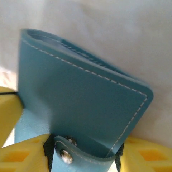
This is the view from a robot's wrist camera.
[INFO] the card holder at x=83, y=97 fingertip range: 4 centimeters
